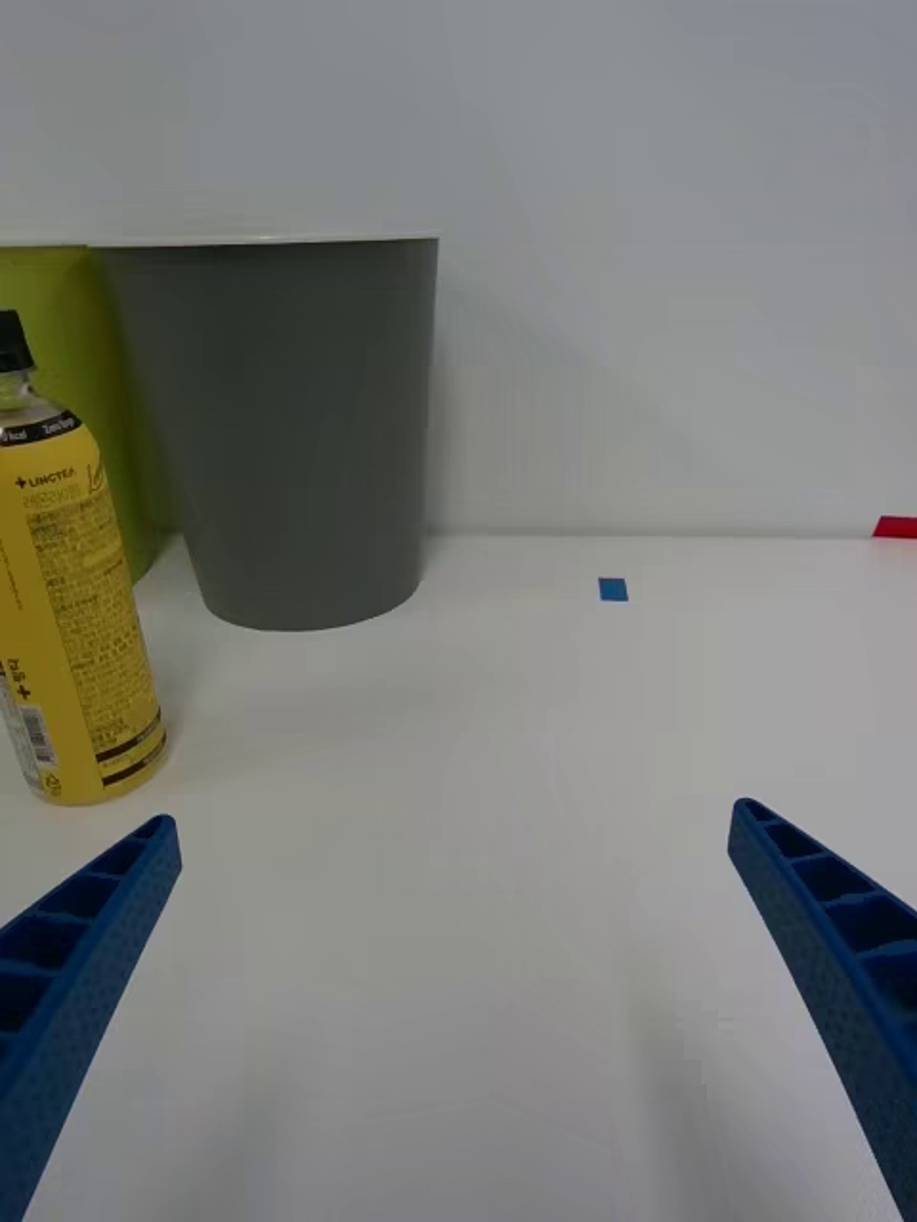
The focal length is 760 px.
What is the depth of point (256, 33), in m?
0.482
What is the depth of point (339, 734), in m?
0.386
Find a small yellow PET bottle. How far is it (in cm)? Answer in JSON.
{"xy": [69, 629], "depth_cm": 30.0}
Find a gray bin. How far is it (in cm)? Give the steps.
Position in the image: (287, 430)
Edge pixels: (265, 243), (276, 630)
Size in the image = √((276 − 265)² + (630 − 243)²) = 387 px
True size ≈ 22.8 cm
Depth = focal length × true size / size in the image = 760 × 22.8 / 387 = 44.8 cm
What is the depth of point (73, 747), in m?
0.320
